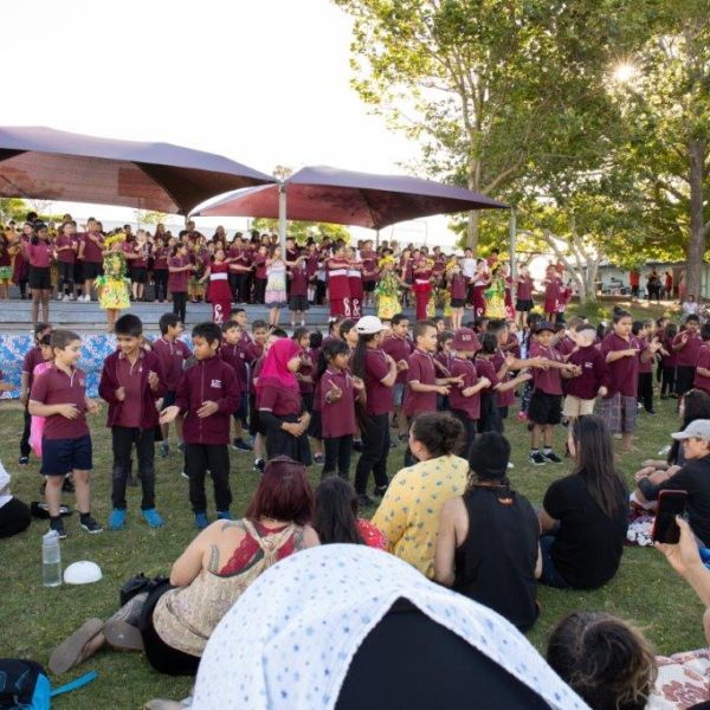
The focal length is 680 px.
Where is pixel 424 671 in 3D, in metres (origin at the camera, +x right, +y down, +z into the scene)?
(0.11, 0.51, 1.10)

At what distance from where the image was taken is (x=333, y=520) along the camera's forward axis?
3.55 metres

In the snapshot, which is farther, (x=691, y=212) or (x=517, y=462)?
(x=691, y=212)

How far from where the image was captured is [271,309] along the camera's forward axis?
620 inches

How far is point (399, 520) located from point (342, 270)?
1110 centimetres

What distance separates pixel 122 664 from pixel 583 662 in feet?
9.00

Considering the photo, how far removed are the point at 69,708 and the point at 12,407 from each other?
26.7 ft

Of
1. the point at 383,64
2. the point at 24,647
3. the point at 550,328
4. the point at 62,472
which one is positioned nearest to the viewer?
the point at 24,647

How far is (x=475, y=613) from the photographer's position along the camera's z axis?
1175 millimetres

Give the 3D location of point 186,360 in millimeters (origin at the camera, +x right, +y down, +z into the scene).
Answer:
(-1970, 62, 7977)

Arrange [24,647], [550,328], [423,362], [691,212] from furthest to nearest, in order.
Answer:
[691,212]
[550,328]
[423,362]
[24,647]

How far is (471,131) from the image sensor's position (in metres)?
20.6

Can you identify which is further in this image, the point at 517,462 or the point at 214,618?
the point at 517,462

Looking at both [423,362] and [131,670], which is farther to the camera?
[423,362]

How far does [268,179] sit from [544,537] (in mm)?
8207

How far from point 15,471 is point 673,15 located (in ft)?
74.4

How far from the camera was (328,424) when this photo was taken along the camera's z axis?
21.9ft

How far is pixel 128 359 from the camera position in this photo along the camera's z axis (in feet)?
19.4

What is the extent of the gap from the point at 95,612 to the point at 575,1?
733 inches

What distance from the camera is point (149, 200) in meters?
14.1

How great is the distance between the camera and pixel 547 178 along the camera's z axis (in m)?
20.5

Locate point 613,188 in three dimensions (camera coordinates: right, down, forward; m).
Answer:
(7.74, -4.98, 20.44)

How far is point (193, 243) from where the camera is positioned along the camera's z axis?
54.1ft
